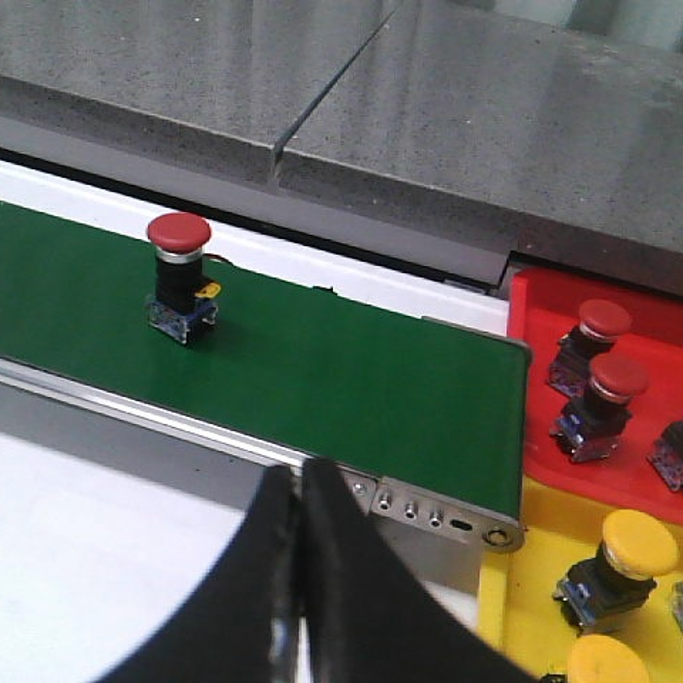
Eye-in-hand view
**Assuming the lens faces south, is the red button at pixel column 179, row 234 east or west of the yellow button at pixel column 601, row 658?
1. east
2. west**
1

**Pushing the red button at pixel column 179, row 234 leftward: does that bring it nearer the image centre?
1. yes
2. no**
2

**Suppose a hand presses on the camera-view left side of the dark red-capped push button at pixel column 622, row 377 and shoves it sideways; will the dark red-capped push button at pixel column 622, row 377 go toward the gripper or away from the gripper?
1. away from the gripper
2. toward the gripper**
1

**Would you be wrong to say the yellow button at pixel column 601, row 658 is in neither the centre nor the right of the picture?
1. yes
2. no**
1

**If a gradient fades the image to black at its top edge, which of the yellow button at pixel column 601, row 658 or the dark red-capped push button at pixel column 622, row 377 would be dimmed more?
1. the yellow button
2. the dark red-capped push button**
2

**If the dark red-capped push button at pixel column 622, row 377 and the yellow button at pixel column 601, row 658 were slid sideways until both sat on one line of sight from the camera, which would be hidden behind the other, the yellow button at pixel column 601, row 658 or the dark red-capped push button at pixel column 622, row 377?
1. the dark red-capped push button
2. the yellow button**
1

